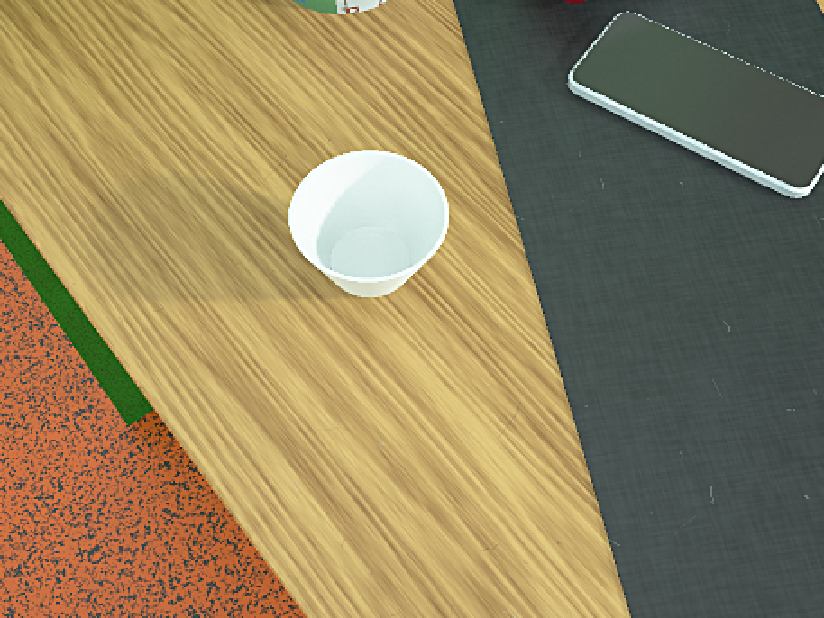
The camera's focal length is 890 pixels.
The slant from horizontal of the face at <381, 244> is 0°.
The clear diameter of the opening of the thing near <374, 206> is 8.1 cm.
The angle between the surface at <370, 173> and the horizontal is 69°.
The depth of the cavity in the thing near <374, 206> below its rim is 4.5 cm.
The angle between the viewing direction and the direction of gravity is 30°.
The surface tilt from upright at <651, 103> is 90°.
